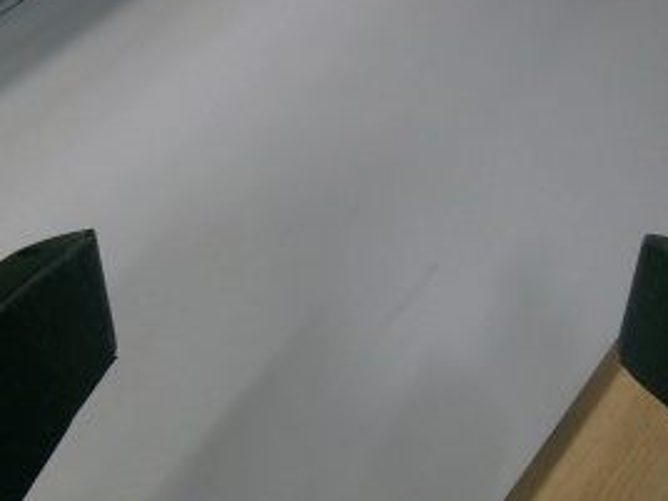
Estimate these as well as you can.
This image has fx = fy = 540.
In this picture, how far from the camera is the spot at pixel (148, 392) in centimetres? A rough figure will do. Use a full sentence.
The picture puts the spot at pixel (148, 392) at a depth of 13 cm.
How far is the spot at pixel (417, 210) located from the spot at pixel (457, 362) in centimetres? A rough figure will do. Use a full sentence.
A straight line from the spot at pixel (417, 210) to the spot at pixel (457, 362) would be 4 cm long.
How far into the scene is the spot at pixel (457, 362), counting from the camera in centimetres? A rough figure will do. Use a full sentence.
The camera sees the spot at pixel (457, 362) at a depth of 13 cm.
